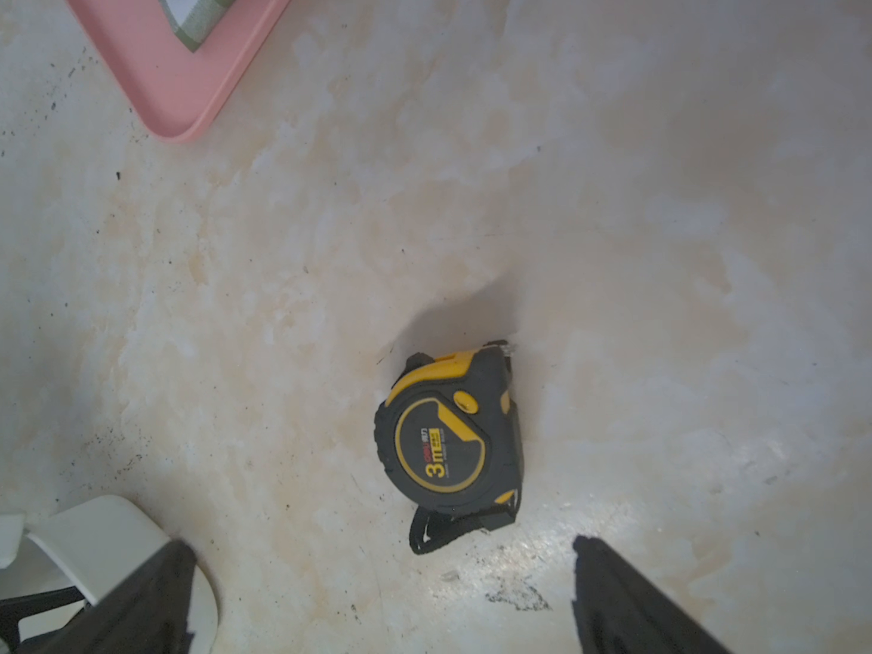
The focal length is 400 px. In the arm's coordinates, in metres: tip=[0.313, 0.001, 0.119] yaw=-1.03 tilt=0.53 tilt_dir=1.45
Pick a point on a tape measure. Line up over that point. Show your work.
Tape measure: at (448, 438)
Where the gripper would land: (466, 427)
Error right in the image ≈ -0.007 m
Error up in the image ≈ -0.005 m
Image right, in the arm's axes = (cos(yaw), sin(yaw)) = (cos(-1.03), sin(-1.03)) = (0.515, -0.857)
Image up, in the arm's axes = (-sin(yaw), cos(yaw)) = (0.857, 0.515)
Move = error right × image right + error up × image up = -0.007 × (0.515, -0.857) + (-0.005) × (0.857, 0.515) = (-0.008, 0.003) m
New position = tip + move = (0.313, 0.001) + (-0.008, 0.003) = (0.305, 0.004) m
Length of the move = √((-0.008)² + 0.003²) = 0.009 m
Lined up before moving (within 0.02 m)? 0.009 < 0.02, so yes
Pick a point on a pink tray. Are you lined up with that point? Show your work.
Pink tray: at (177, 85)
Where the gripper would land: (466, 427)
Error right in the image ≈ -0.181 m
Error up in the image ≈ 0.154 m
Image right, in the arm's axes = (cos(yaw), sin(yaw)) = (cos(-1.03), sin(-1.03)) = (0.515, -0.857)
Image up, in the arm's axes = (-sin(yaw), cos(yaw)) = (0.857, 0.515)
Move = error right × image right + error up × image up = -0.181 × (0.515, -0.857) + 0.154 × (0.857, 0.515) = (0.039, 0.234) m
New position = tip + move = (0.313, 0.001) + (0.039, 0.234) = (0.352, 0.235) m
Length of the move = √(0.039² + 0.234²) = 0.237 m
Lined up (within 0.02 m)? 0.237 ≥ 0.02, so no
